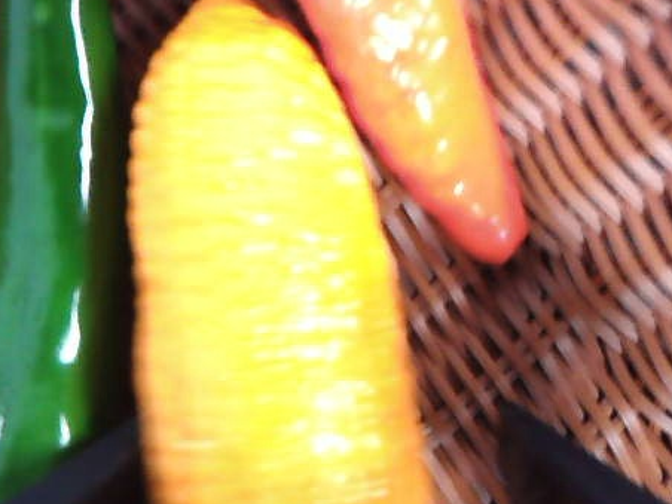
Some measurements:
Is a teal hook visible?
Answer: nope
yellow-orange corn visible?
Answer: yep
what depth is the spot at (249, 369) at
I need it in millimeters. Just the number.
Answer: 98
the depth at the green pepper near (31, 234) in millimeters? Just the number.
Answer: 119
